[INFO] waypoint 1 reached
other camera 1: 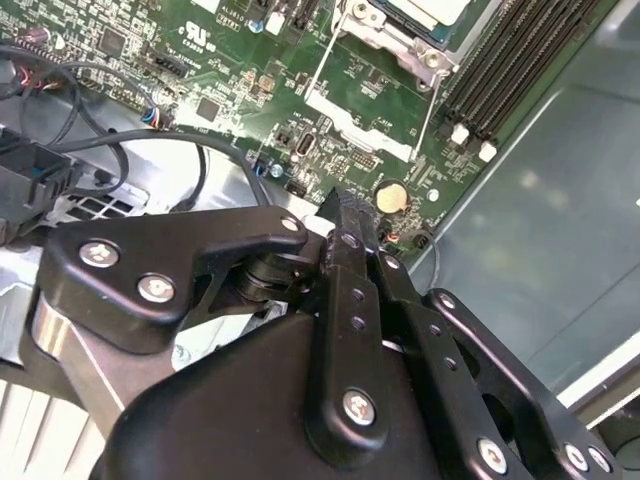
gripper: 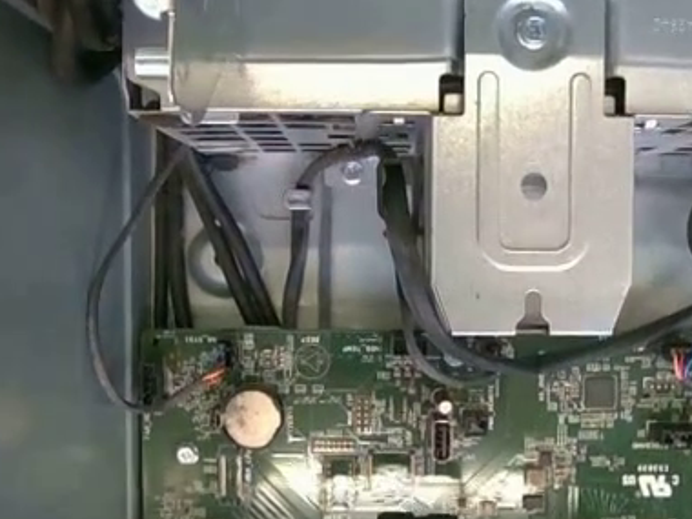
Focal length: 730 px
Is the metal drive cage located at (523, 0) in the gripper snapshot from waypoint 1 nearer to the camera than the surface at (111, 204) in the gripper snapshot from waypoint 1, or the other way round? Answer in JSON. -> {"estimate": "metal drive cage located at (523, 0) in the gripper snapshot from waypoint 1"}
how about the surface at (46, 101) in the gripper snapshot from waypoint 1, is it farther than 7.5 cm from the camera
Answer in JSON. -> {"estimate": true}
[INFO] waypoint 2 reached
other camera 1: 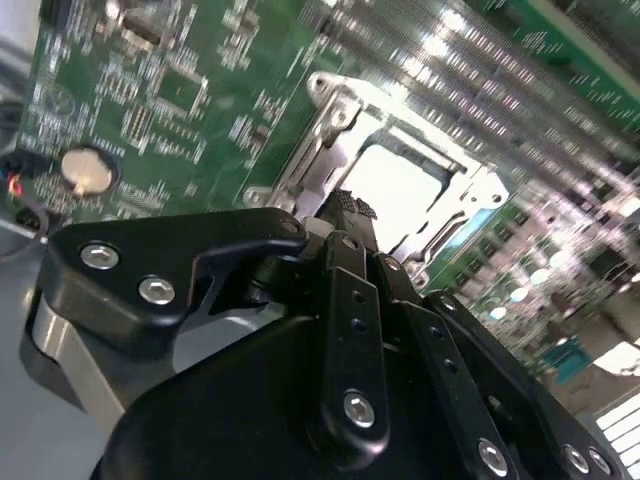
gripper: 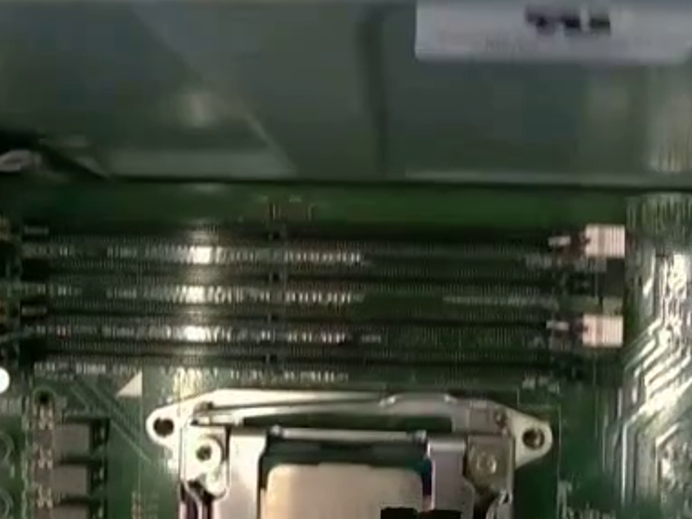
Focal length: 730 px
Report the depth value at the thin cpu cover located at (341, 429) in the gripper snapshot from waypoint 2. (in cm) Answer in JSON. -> {"estimate_cm": 18.1}
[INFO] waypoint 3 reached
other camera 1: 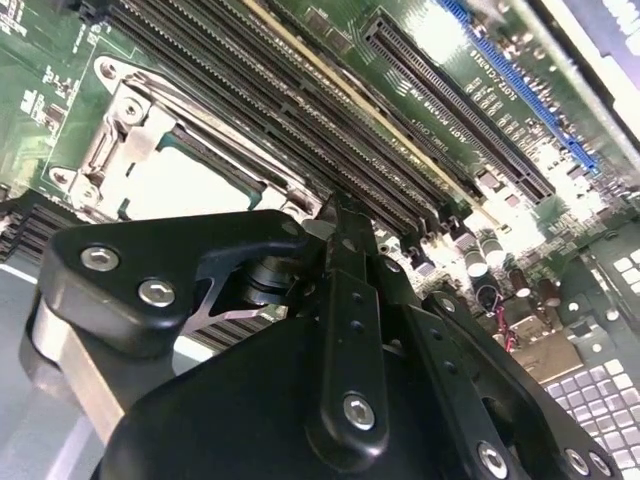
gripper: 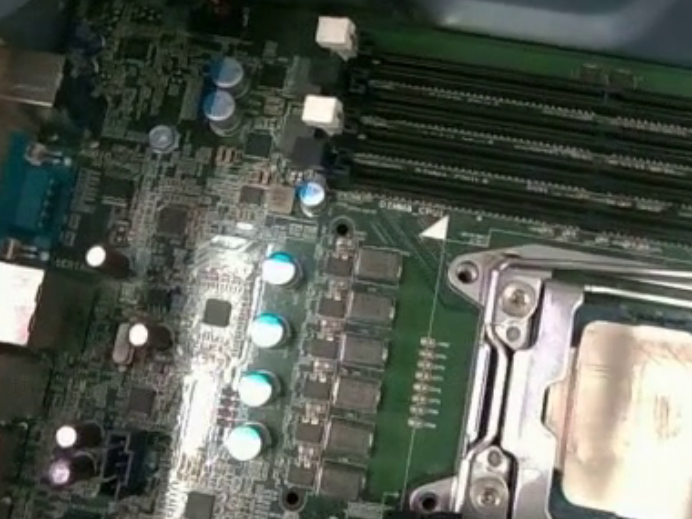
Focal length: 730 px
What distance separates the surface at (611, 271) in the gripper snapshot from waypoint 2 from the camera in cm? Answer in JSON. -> {"estimate_cm": 16.4}
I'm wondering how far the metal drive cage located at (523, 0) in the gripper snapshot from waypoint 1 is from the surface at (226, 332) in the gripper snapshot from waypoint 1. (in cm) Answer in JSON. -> {"estimate_cm": 14.8}
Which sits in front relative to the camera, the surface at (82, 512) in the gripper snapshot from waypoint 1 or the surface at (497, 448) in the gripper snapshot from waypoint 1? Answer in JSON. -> {"estimate": "surface at (82, 512) in the gripper snapshot from waypoint 1"}
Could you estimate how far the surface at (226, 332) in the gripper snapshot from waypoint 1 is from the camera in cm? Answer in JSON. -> {"estimate_cm": 25.5}
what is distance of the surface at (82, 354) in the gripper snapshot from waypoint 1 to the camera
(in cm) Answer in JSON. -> {"estimate_cm": 21.0}
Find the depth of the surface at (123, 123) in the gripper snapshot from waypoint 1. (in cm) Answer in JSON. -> {"estimate_cm": 24.3}
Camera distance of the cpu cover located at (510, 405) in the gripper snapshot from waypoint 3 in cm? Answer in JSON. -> {"estimate_cm": 16.6}
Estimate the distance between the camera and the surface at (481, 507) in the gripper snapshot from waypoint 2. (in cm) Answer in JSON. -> {"estimate_cm": 17.5}
